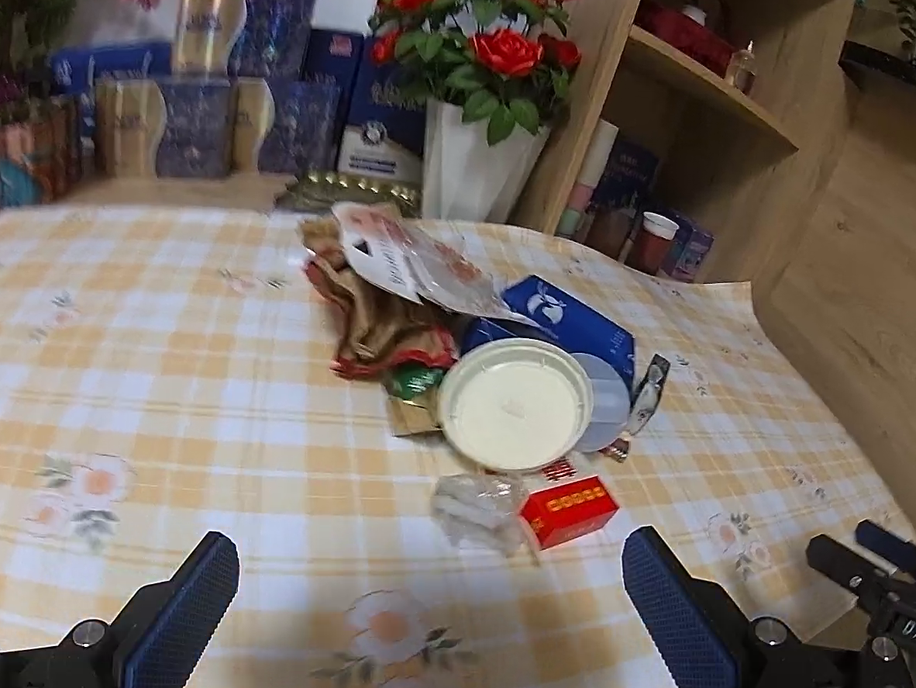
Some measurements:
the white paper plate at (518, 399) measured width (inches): 3.7
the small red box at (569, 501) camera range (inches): 10.4
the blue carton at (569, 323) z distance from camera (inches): 16.4
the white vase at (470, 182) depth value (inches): 23.5
